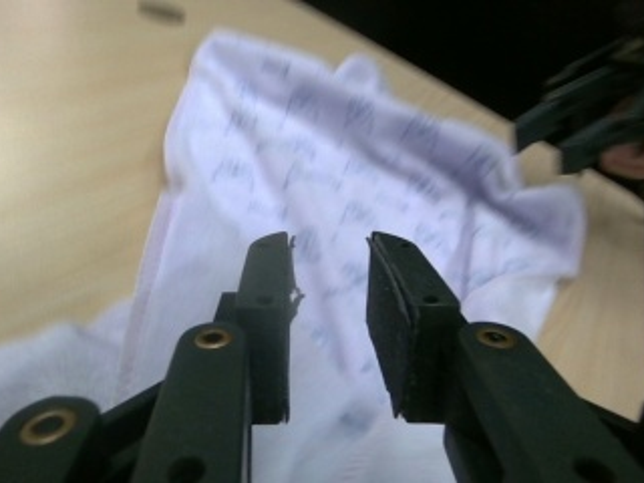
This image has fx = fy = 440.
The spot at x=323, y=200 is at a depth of 29.8 cm.
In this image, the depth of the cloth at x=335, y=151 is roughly 34.8 cm.
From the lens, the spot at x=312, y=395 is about 19.7 cm away.
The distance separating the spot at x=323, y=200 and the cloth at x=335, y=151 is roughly 6.6 cm.
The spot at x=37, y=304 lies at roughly 17.8 cm from the camera.
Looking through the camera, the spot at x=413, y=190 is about 35.1 cm away.
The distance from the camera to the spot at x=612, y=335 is 31.6 cm.
